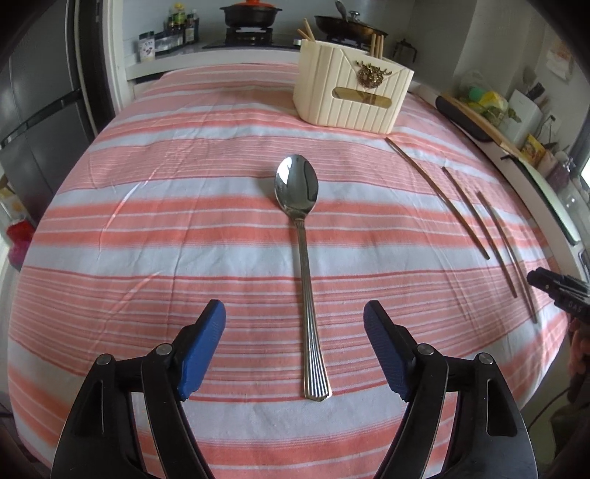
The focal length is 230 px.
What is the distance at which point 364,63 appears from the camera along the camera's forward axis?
221 mm

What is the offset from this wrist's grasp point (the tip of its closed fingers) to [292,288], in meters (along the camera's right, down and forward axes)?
(0.000, -0.004, 0.024)

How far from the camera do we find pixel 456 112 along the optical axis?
471mm

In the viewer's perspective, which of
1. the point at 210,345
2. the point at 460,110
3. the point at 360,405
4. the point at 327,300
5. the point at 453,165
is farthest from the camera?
the point at 460,110

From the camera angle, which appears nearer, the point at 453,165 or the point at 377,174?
the point at 377,174

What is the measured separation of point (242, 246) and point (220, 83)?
0.43 m

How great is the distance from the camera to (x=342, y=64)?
0.732ft

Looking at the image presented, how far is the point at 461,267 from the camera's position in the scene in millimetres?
187

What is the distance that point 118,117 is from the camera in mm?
282

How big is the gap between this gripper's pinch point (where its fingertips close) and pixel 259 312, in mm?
26

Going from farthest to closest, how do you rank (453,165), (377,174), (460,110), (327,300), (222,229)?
(460,110) > (453,165) > (377,174) > (222,229) > (327,300)

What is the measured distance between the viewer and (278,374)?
0.389 feet

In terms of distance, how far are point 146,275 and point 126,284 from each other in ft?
0.06

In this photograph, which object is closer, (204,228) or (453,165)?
(204,228)

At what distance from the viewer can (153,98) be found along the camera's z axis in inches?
12.86

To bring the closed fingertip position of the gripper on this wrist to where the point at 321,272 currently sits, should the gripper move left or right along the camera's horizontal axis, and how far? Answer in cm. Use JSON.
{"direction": "right", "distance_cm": 2.1}

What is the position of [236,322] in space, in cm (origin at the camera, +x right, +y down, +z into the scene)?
(-3.6, 4.9, 13.4)

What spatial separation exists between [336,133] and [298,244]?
8.06 inches

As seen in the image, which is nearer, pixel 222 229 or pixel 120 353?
pixel 120 353

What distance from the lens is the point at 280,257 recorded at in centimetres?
16.7

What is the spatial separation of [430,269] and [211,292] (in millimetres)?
183

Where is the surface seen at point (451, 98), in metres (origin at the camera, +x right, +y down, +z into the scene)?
(0.526, -0.485, 0.502)

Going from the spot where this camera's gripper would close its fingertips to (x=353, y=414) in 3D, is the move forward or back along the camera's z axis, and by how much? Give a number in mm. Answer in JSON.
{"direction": "back", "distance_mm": 24}

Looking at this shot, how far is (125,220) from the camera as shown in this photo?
0.541 ft

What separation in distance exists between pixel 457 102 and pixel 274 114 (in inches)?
25.24

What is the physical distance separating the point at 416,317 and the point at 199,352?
6.01 inches

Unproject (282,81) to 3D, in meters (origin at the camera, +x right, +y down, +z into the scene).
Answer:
(-0.023, -0.365, 0.419)
